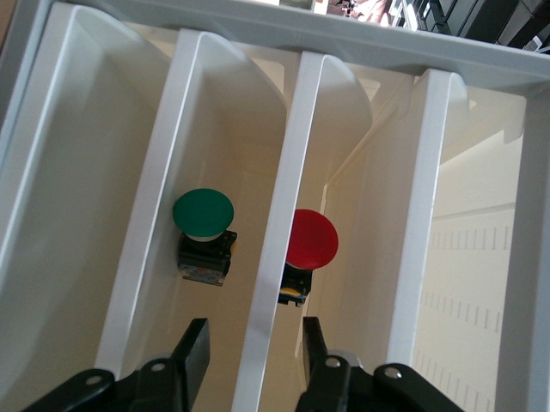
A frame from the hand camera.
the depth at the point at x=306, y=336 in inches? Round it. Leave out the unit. 5
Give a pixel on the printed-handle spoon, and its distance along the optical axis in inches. can't see any printed-handle spoon
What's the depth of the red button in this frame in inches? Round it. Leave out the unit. 7
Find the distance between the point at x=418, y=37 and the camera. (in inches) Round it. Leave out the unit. 6
